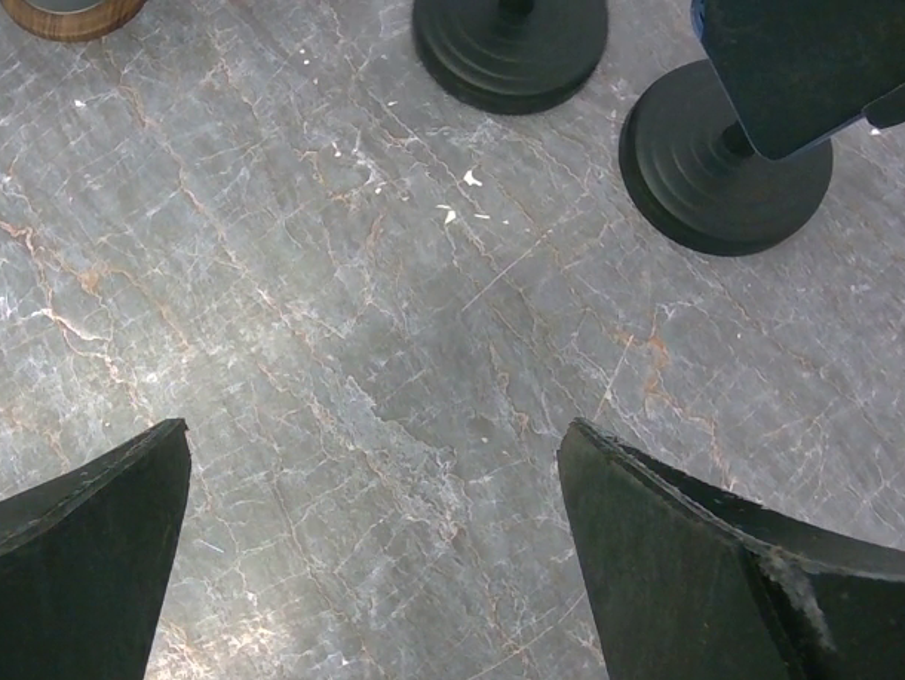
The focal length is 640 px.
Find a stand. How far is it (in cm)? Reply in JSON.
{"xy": [508, 51], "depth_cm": 35.5}
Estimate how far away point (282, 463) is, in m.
0.328
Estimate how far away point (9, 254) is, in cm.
34.8
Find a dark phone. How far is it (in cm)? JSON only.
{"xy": [810, 55], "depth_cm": 19.8}
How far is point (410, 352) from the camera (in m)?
0.338
